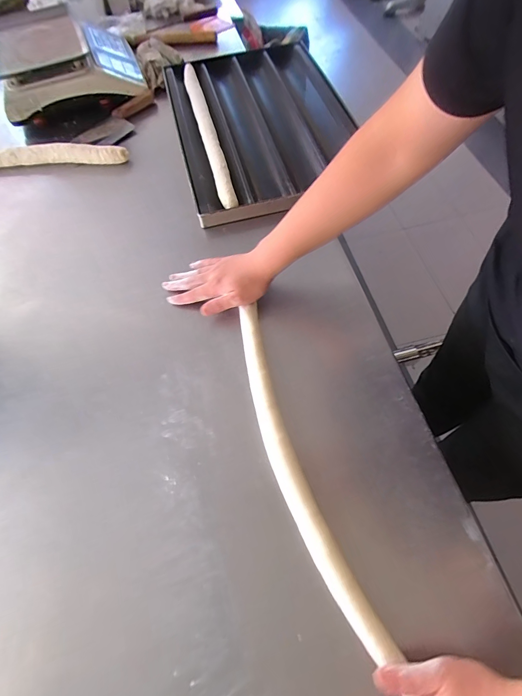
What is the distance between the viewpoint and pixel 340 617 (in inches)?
15.51

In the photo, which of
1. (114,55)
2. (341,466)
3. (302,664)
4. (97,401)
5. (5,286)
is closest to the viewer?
(302,664)

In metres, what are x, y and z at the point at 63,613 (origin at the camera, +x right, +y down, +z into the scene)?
(-0.242, 0.326, 0.420)

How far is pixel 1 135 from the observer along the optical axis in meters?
0.90

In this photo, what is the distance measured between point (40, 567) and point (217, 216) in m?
0.62

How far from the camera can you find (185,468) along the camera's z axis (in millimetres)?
480

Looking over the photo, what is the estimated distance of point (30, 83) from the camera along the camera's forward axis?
797 millimetres

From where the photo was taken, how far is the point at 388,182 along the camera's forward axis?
1.368 feet

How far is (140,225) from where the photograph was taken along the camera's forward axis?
0.69 metres

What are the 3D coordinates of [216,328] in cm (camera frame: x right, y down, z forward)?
(-7.6, -3.3, 58.3)

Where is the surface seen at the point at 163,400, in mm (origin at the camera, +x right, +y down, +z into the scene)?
(-153, 82, 529)

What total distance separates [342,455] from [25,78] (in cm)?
108.6

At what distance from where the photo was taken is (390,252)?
177.0cm

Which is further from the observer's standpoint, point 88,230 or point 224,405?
point 88,230

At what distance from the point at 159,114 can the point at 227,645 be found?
1.11 metres

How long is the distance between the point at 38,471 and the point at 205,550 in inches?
10.65

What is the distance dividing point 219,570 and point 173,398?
0.784ft

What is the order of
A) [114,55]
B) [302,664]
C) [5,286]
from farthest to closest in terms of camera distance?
[114,55] > [5,286] > [302,664]

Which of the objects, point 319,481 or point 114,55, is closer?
point 319,481

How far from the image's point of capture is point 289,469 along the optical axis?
443 mm

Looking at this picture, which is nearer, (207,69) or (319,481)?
(319,481)

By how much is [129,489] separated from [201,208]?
52.7 centimetres

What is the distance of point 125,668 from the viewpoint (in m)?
0.39
